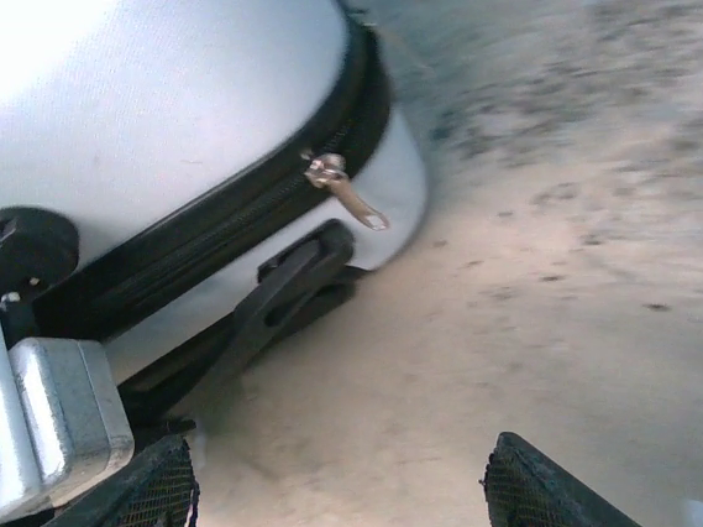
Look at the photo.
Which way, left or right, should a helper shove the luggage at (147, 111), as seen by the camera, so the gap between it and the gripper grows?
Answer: Left.
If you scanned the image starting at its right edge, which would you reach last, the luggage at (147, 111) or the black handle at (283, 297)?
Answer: The luggage.
